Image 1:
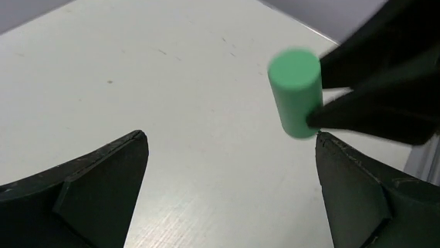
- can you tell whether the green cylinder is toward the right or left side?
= right
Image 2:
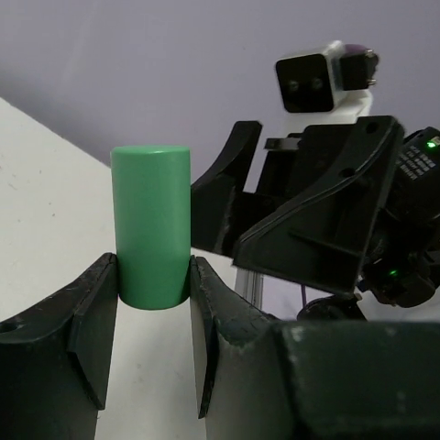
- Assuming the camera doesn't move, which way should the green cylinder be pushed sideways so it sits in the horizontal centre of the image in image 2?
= right
